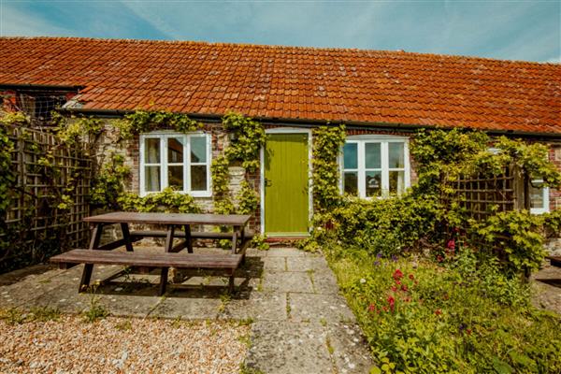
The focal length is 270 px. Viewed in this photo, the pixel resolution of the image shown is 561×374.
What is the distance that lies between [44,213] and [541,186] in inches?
339

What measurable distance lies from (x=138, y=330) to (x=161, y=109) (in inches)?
194

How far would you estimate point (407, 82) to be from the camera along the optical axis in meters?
8.00

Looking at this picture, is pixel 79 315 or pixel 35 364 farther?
pixel 79 315

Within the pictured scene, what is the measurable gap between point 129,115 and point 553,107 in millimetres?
11262

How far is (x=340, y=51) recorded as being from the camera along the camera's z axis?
9641mm

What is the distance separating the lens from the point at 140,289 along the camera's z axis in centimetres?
381

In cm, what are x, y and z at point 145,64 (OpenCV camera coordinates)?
(-415, -375, 816)

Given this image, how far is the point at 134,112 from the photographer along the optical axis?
620 cm

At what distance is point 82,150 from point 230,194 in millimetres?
3471

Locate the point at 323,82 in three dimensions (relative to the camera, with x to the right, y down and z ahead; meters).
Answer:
(1.25, -3.06, 7.78)

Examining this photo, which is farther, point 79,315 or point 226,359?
point 79,315

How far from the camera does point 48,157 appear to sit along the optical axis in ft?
16.8

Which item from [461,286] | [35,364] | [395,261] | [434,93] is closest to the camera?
[35,364]

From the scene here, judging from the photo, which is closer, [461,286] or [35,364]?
[35,364]

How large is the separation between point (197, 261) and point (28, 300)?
7.26ft

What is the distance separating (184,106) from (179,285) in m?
4.29

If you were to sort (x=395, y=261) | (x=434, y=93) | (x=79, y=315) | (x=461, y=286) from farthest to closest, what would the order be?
1. (x=434, y=93)
2. (x=395, y=261)
3. (x=461, y=286)
4. (x=79, y=315)

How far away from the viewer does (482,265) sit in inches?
175

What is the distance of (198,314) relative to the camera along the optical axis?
10.2 feet

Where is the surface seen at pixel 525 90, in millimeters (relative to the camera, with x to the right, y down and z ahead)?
(7550, -2977, 8164)

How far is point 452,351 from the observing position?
94.0 inches

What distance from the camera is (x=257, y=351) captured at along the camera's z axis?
97.7 inches
